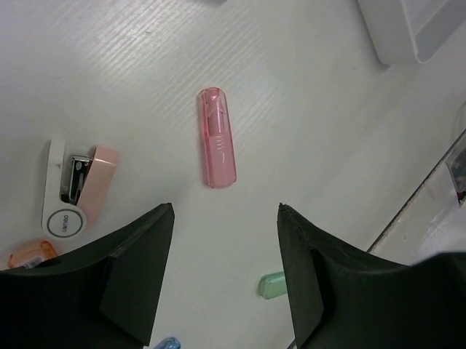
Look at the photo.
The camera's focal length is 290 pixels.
If a tape measure were stretched from the pink-white stapler to the pink stub, which way would it unroll in the image, left or right? Right.
In the camera's view, which direction should the gripper travel to get farther from the pink-white stapler, left or right? Right.
Turn the image a quarter turn counterclockwise. Which of the pink-white stapler or the pink stub would then be further right? The pink-white stapler.
Moving your eyes upward from the bottom of the picture, which do you hit first: the pink-white stapler or the pink stub? The pink-white stapler.
